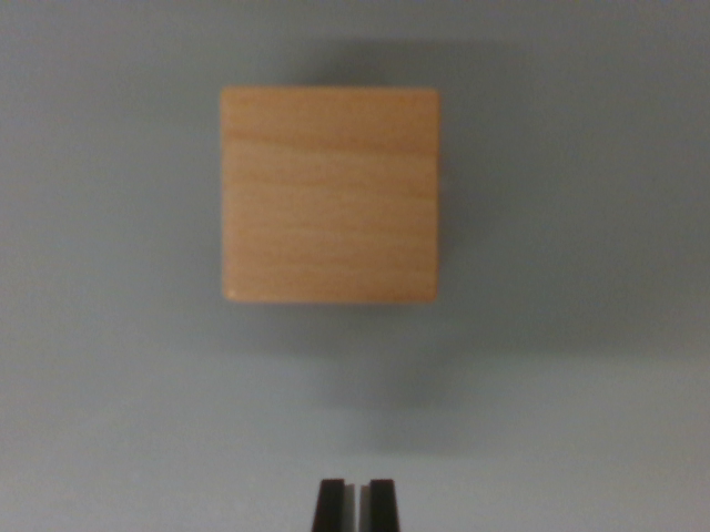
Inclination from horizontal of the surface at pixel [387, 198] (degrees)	2
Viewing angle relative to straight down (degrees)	3
